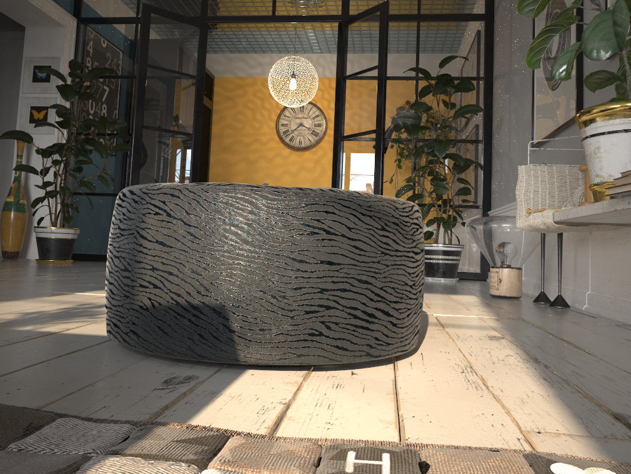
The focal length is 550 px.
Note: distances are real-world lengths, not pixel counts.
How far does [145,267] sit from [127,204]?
0.15 m

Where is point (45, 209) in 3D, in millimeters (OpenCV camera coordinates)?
(-2520, -261, 5166)

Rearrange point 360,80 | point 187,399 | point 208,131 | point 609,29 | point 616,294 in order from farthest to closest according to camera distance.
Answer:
point 208,131
point 360,80
point 616,294
point 609,29
point 187,399

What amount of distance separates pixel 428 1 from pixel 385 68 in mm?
963

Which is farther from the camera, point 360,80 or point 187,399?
point 360,80

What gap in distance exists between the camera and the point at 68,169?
4.61 meters

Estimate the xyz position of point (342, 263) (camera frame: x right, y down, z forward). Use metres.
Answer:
(0.05, 0.05, 1.01)

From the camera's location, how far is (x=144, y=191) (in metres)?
1.07

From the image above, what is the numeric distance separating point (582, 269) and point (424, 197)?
2404 millimetres

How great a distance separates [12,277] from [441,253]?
2923 mm

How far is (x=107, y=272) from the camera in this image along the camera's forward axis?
1.17 m

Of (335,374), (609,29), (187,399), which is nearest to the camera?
(187,399)

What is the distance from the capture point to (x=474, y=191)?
15.9ft

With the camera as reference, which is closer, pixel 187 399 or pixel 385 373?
pixel 187 399

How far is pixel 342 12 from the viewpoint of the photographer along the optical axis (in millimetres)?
5004

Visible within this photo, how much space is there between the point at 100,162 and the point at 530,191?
4.16 m

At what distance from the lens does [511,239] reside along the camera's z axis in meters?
2.81

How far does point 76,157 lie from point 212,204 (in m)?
4.02

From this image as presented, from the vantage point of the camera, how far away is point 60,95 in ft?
17.0

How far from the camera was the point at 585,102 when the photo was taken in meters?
2.53

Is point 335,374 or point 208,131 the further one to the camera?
point 208,131

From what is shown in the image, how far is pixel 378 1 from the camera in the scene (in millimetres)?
4976

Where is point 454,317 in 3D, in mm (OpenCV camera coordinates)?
(499, 287, 2007)
